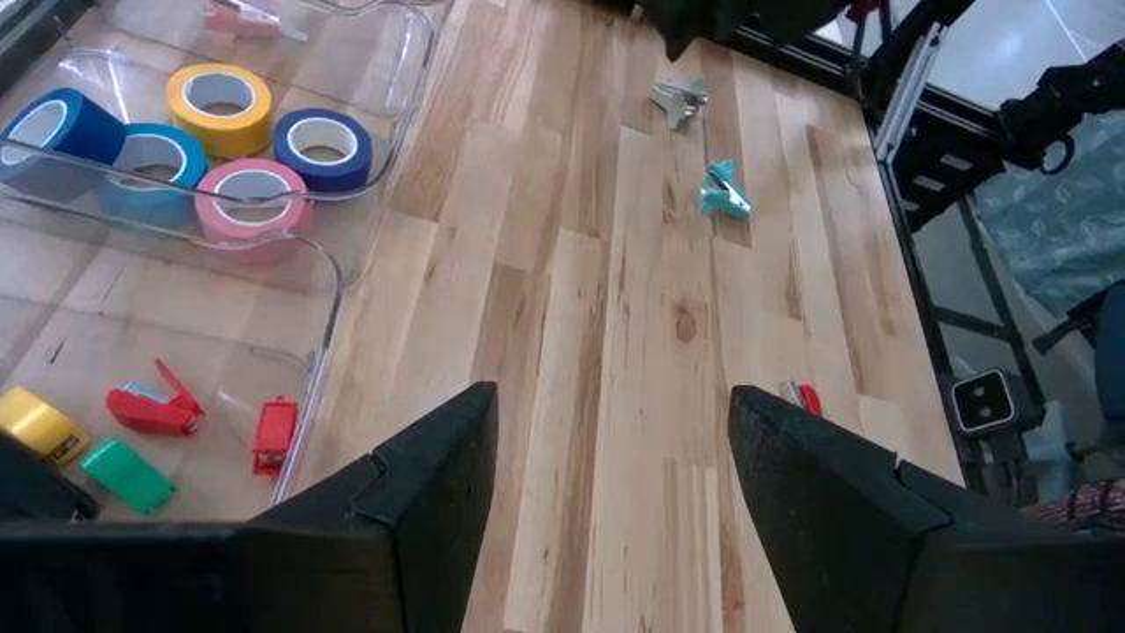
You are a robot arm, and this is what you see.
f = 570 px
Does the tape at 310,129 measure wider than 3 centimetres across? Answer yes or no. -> yes
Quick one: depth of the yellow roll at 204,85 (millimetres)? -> I'd estimate 375 millimetres.
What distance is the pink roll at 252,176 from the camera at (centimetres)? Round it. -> About 35 centimetres from the camera.
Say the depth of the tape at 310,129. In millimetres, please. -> Roughly 384 millimetres.
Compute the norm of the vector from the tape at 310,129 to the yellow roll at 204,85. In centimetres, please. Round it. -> Looks like 7 centimetres.
